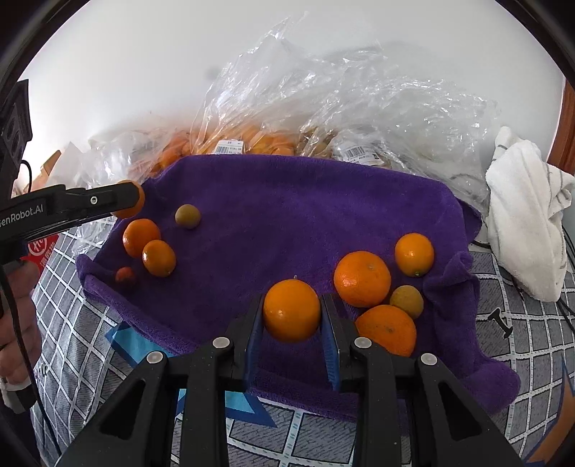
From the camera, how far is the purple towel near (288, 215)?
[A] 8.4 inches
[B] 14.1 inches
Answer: A
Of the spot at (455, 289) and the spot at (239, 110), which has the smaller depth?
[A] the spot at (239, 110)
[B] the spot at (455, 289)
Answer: B
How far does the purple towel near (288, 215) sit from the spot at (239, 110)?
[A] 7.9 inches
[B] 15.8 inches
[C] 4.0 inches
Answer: A
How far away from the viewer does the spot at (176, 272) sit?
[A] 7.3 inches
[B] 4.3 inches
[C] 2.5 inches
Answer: A
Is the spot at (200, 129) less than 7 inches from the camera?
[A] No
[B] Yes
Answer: A
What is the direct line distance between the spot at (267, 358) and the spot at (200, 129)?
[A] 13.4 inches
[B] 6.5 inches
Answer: A
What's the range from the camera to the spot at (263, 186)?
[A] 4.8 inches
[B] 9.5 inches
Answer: B
